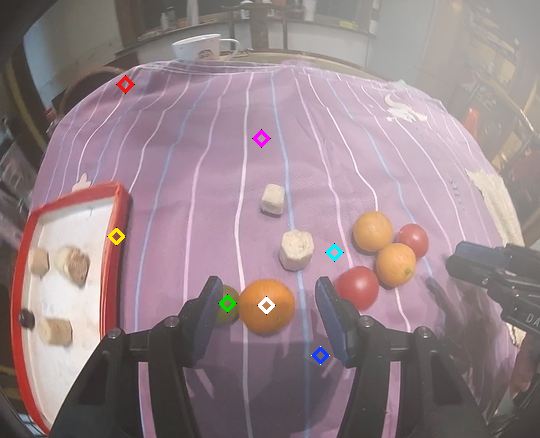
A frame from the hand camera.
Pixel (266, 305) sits 112 mm from the camera.
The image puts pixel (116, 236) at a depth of 139 mm.
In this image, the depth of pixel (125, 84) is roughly 251 mm.
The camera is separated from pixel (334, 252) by 160 mm.
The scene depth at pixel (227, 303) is 122 mm.
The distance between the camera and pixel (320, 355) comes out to 122 mm.
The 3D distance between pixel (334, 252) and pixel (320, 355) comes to 81 mm.
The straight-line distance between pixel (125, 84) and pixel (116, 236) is 336 mm.
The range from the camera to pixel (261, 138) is 227 mm.
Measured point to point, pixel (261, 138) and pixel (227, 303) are 185 mm apart.
